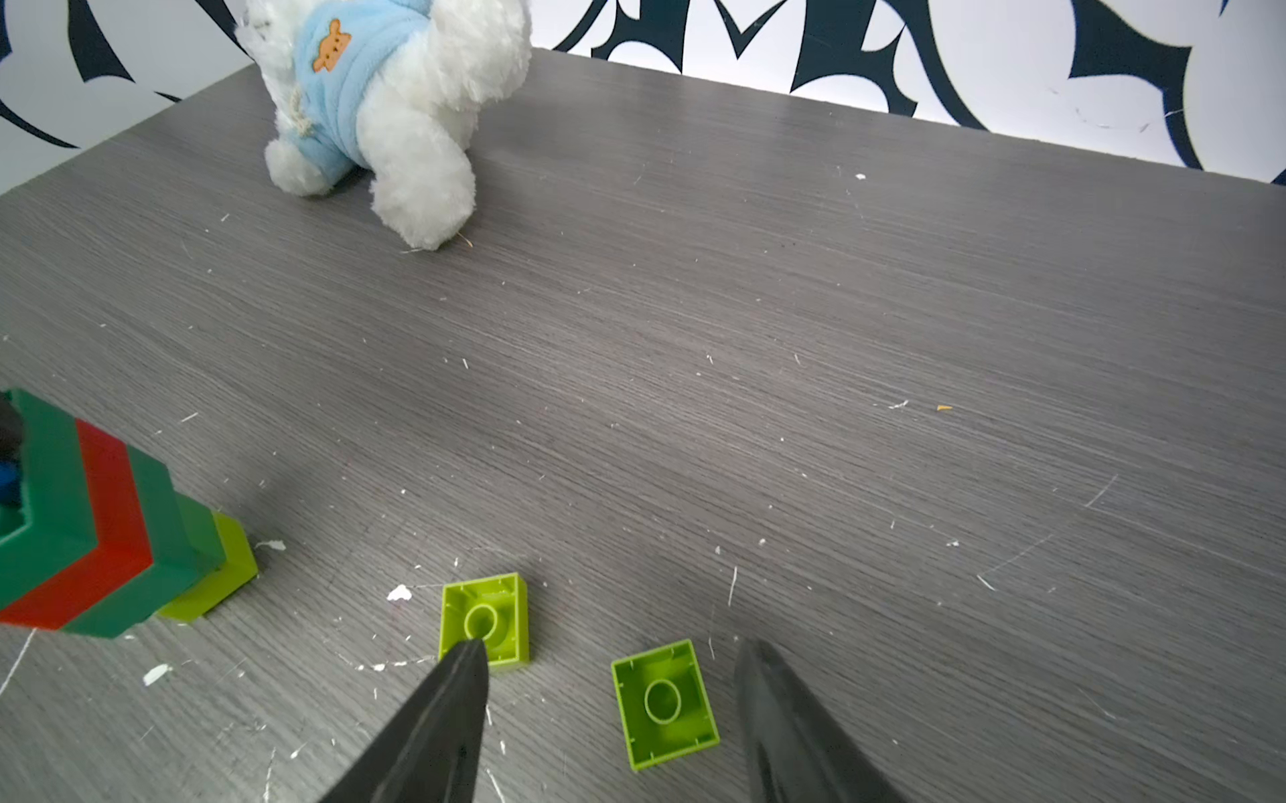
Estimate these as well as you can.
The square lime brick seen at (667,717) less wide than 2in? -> yes
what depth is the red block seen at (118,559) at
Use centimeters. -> about 15.3cm
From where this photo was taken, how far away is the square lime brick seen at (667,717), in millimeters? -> about 160mm
